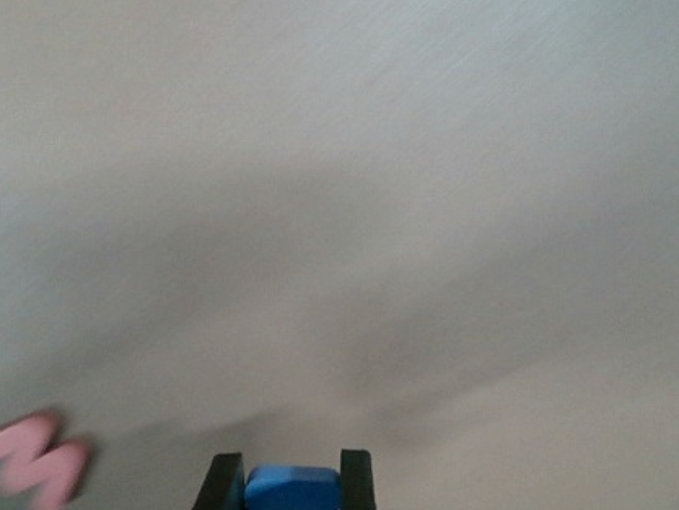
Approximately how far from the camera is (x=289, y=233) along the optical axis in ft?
0.67

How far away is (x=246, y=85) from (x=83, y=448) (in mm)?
132

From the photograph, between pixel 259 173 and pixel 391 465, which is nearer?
pixel 259 173

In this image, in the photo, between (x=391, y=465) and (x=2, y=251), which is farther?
(x=391, y=465)

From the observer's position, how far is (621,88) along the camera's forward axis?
8.05 inches

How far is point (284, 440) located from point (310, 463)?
13 mm

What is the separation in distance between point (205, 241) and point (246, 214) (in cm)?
1.6

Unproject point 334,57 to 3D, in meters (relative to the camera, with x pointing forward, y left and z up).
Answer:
(0.195, 0.002, 0.061)

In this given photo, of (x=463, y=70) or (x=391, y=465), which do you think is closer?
(x=463, y=70)

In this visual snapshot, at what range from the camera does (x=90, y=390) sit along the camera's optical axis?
208 millimetres

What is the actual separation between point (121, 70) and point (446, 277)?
0.12m

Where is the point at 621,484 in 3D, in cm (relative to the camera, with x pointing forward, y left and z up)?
(23.0, -10.3, -8.4)

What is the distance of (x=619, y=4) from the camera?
0.20 meters

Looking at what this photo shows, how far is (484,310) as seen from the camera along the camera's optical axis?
21.4 centimetres

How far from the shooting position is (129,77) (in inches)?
7.52

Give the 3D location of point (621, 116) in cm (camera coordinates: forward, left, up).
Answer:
(20.6, -9.2, 4.5)

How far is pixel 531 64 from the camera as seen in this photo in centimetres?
20.0

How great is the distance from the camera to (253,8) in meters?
0.19

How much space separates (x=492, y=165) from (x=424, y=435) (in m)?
0.10

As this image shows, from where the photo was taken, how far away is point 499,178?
0.676 ft

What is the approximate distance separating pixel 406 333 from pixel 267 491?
0.08 meters
